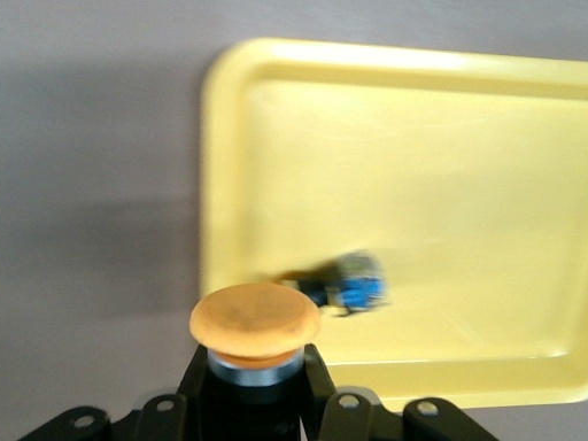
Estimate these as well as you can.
depth order the yellow tray at (458, 191) vs the round orange-yellow cap at (254, 323) - farther: The yellow tray.
distance camera to point (186, 204): 29.8 cm.
point (231, 138) distance from viewpoint: 26.5 cm.
distance camera to point (77, 393): 33.3 cm.
measured depth of point (457, 99): 30.1 cm.
estimated 3D distance, point (186, 204) to point (231, 138): 6.1 cm.
Euclidean the yellow tray at (458, 191)–the round orange-yellow cap at (254, 323): 24.0 cm.
farther one between point (304, 99) and point (525, 387): Point (525, 387).
